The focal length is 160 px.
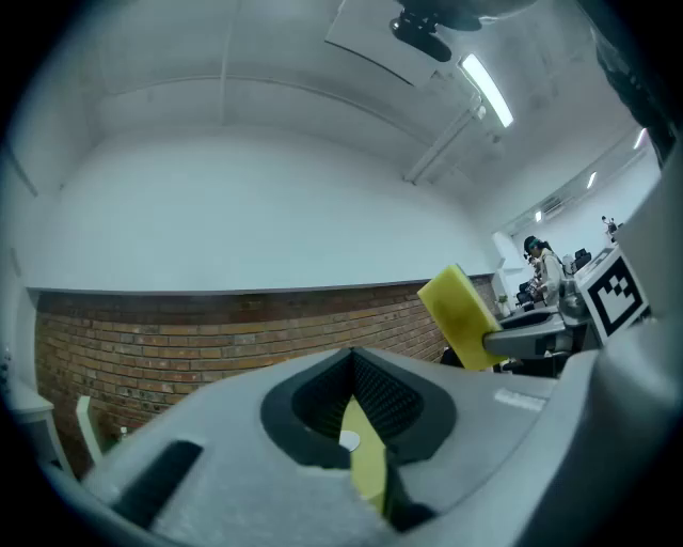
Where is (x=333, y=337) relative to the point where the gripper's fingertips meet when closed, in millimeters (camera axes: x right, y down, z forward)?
(-82, 337, 800)

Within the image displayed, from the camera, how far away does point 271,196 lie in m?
0.93

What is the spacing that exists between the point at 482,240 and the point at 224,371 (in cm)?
371.4

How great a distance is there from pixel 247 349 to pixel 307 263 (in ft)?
1.83

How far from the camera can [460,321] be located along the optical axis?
0.19 meters

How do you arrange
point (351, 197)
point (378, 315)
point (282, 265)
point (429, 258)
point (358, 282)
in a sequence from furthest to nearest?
point (429, 258) > point (351, 197) > point (378, 315) > point (358, 282) > point (282, 265)

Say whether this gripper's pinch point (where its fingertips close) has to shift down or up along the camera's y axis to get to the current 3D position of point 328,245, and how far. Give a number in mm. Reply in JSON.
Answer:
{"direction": "up", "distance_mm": 212}

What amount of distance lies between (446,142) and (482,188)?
1.63 metres

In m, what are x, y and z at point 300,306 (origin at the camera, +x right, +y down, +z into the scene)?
(-0.264, 0.203, 0.902)

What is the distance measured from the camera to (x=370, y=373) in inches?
3.41

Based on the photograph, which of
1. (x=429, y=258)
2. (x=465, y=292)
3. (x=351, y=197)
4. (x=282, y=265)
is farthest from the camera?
(x=429, y=258)

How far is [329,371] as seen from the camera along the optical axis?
0.261 ft

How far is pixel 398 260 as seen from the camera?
3.881ft

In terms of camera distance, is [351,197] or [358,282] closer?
[358,282]

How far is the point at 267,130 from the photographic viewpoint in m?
1.17

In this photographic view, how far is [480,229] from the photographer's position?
7.886ft

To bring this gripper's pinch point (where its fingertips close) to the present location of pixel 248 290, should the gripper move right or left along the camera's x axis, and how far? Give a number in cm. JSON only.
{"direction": "left", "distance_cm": 47.2}

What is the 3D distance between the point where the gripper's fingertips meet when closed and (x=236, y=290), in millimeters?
763

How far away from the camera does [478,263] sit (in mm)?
1924

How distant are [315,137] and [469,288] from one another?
197.1 cm

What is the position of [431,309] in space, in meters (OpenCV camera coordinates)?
(0.129, 0.058, 0.222)

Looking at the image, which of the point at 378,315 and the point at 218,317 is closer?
the point at 218,317

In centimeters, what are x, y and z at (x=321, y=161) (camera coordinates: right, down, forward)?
(-21.7, -98.0, 127.3)

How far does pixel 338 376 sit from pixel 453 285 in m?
0.19

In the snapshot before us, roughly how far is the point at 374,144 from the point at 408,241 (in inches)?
52.17

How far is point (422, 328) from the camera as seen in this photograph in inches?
47.84

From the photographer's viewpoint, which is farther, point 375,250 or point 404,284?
point 404,284
